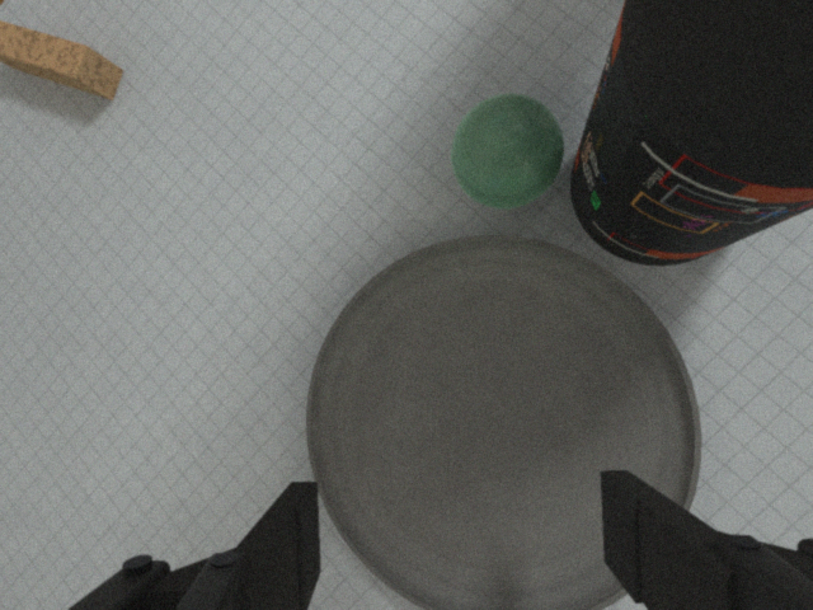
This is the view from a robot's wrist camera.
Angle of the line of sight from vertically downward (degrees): 14 degrees
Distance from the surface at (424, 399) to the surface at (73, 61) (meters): 0.237 metres
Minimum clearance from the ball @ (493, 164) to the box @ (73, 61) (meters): 0.192 metres
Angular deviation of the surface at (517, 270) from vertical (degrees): 73 degrees
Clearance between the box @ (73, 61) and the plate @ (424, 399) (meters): 0.178 metres
